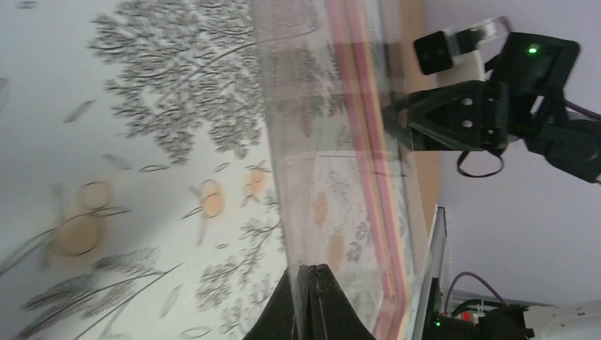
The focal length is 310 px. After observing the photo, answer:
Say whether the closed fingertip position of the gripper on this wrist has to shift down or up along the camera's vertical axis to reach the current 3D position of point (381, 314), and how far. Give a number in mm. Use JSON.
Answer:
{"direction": "down", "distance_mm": 109}

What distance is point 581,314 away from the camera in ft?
1.30

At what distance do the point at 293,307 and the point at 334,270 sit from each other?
159mm

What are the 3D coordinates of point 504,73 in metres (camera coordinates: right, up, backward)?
(0.226, 0.106, -0.337)

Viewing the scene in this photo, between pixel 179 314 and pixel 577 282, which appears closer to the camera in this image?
pixel 179 314

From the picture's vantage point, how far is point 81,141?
8.3 cm

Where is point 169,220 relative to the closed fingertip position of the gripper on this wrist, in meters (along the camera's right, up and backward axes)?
(-0.048, 0.017, -0.010)

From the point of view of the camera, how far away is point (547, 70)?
323 mm

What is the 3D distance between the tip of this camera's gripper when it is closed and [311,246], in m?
0.10

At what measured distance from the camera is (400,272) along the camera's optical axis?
0.30m

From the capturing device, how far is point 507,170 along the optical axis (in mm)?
635

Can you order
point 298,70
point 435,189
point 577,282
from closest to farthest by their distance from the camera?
point 298,70 < point 435,189 < point 577,282

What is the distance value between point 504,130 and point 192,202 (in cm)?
30.5

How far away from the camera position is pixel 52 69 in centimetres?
7.8

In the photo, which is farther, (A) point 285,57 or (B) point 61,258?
(A) point 285,57

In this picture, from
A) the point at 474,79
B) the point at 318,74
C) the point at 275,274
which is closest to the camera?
the point at 275,274

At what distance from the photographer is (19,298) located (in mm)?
71

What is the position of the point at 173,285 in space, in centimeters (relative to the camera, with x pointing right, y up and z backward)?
(-4.5, -4.1, -10.6)

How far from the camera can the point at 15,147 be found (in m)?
0.07

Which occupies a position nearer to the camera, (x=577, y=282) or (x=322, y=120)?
(x=322, y=120)

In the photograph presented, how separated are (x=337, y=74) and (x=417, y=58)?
6.53 inches

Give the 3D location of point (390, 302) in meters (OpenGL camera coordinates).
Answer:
(0.091, -0.137, -0.314)

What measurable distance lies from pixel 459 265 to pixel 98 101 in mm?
902

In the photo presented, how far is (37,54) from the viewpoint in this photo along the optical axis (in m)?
0.07

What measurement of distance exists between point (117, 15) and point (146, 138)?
3.8cm

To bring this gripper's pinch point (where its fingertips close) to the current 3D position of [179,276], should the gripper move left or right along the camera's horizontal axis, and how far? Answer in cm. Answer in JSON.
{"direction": "left", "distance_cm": 4.5}

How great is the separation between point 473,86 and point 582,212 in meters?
0.54
